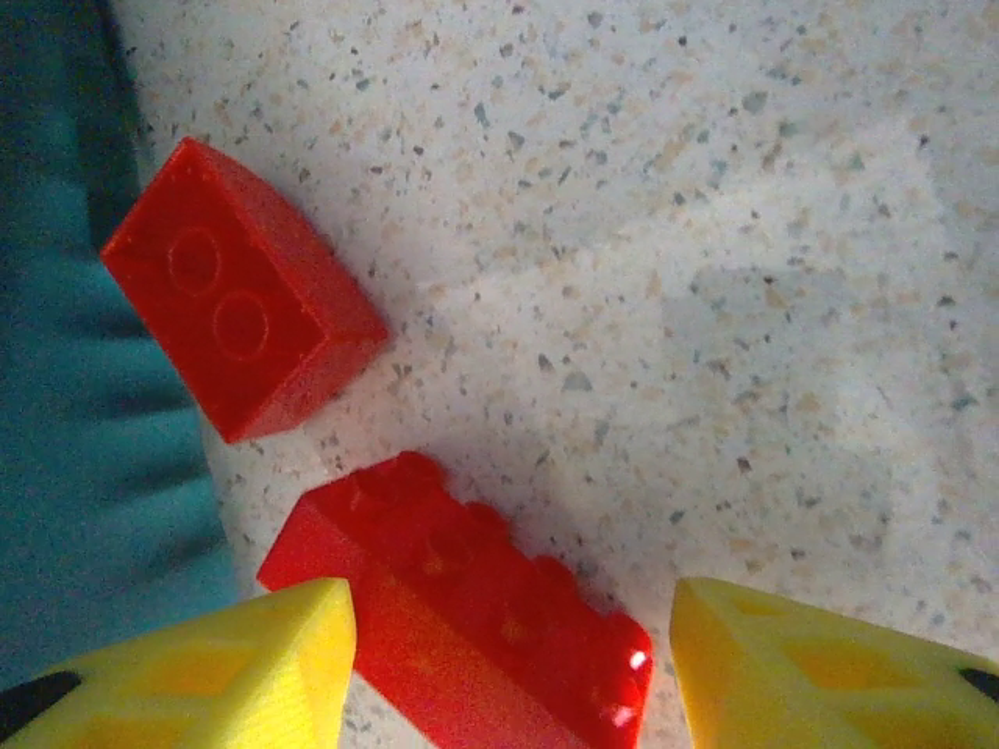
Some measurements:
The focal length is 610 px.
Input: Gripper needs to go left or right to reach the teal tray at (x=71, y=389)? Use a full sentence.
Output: With the gripper as reference, the teal tray at (x=71, y=389) sits to the left.
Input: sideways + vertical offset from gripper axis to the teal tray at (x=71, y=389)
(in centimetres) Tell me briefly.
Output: Go 7.8 centimetres to the left and 2.3 centimetres up.
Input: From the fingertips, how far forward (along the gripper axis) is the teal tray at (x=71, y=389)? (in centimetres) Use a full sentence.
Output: The along-axis distance from the fingertips to the teal tray at (x=71, y=389) works out to 2.7 centimetres.
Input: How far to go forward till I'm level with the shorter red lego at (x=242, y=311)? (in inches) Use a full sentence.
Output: Along where the gripper points, the separation between its tips and the shorter red lego at (x=242, y=311) is 1.4 inches.
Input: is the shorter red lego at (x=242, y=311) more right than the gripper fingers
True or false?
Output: false
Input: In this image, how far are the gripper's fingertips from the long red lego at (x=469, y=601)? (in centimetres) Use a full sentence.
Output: Measured at the fingertips, my distance to the long red lego at (x=469, y=601) is 0.9 centimetres.
